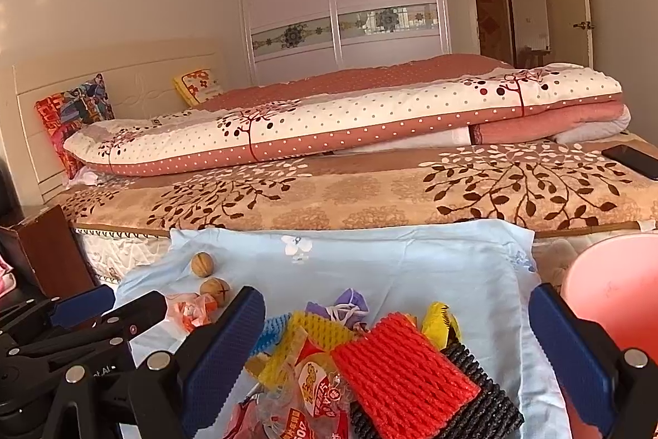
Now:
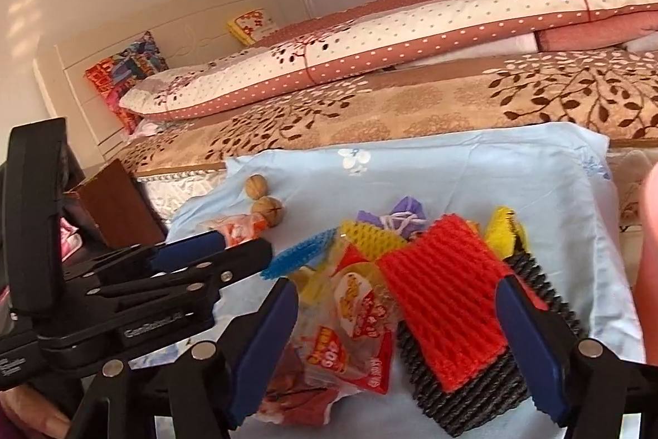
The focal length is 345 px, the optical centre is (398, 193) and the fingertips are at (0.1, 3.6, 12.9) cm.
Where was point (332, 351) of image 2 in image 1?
[302, 429]
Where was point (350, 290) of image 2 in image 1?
[309, 377]
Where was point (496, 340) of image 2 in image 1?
[439, 416]
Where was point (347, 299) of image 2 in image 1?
[307, 385]
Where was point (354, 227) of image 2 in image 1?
[304, 317]
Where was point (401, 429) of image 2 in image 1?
out of view
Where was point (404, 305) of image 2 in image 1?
[357, 390]
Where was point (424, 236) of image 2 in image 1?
[371, 330]
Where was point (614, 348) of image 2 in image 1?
[542, 417]
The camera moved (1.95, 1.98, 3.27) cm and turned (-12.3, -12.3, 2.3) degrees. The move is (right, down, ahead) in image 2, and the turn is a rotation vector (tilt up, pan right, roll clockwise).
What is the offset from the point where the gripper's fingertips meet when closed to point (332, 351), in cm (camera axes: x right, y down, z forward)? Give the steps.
Match in image 1: (302, 429)
Lens distortion: too large to triangulate
Depth ≈ 16.1 cm
Right of the camera ≈ -3.3 cm
Down from the camera ≈ 8.1 cm
Offset = (right, down, depth) - fingertips = (-3.3, 8.1, 16.1) - (0.1, 3.6, 12.9) = (-3.4, 4.5, 3.2) cm
Between the fingers? no
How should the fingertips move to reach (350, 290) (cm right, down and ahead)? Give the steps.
Match in image 1: (309, 377)
Lens distortion: too large to triangulate
Depth ≈ 19.0 cm
Right of the camera ≈ -2.7 cm
Down from the camera ≈ 5.5 cm
Offset = (right, down, depth) - fingertips = (-2.7, 5.5, 19.0) - (0.1, 3.6, 12.9) = (-2.8, 1.9, 6.1) cm
Between the fingers? no
